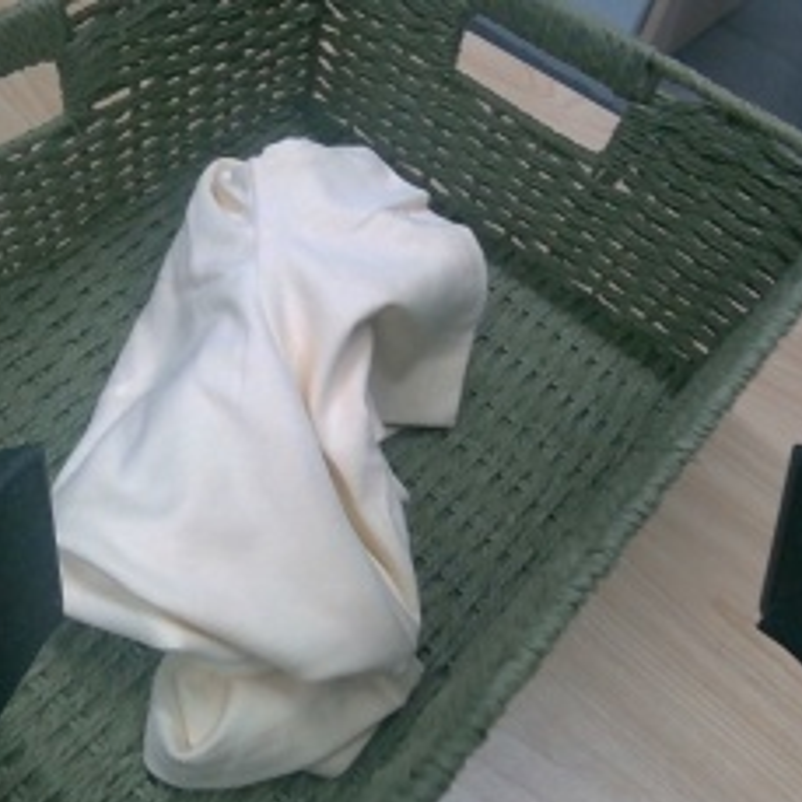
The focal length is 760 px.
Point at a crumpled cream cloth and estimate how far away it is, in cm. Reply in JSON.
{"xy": [278, 460], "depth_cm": 23.1}
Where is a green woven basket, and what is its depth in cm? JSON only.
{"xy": [632, 285], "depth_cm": 34.3}
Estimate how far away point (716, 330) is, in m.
0.330
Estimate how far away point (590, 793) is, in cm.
25.3
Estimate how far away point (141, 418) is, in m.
0.245
